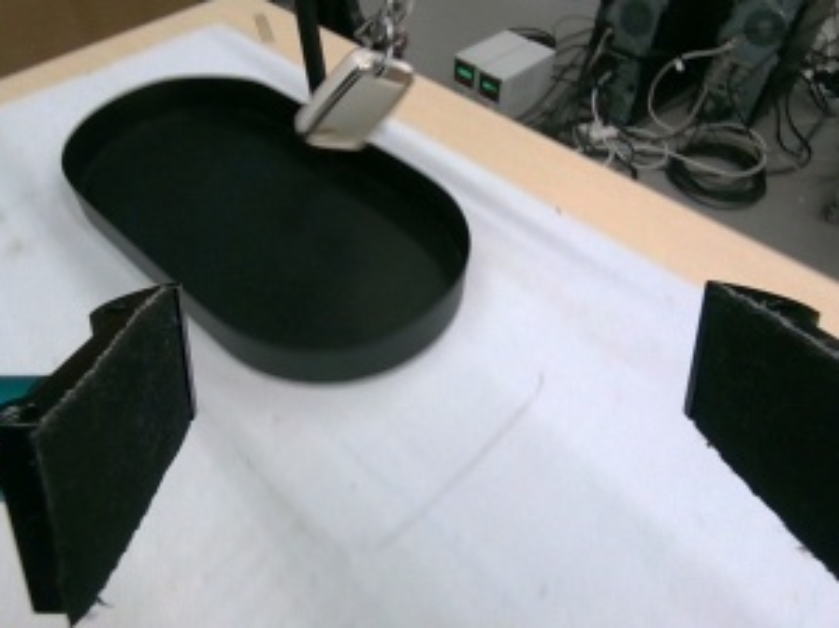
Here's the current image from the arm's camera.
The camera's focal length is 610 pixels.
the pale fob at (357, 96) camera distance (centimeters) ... 27
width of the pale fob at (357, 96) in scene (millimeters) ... 31
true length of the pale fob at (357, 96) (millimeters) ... 51
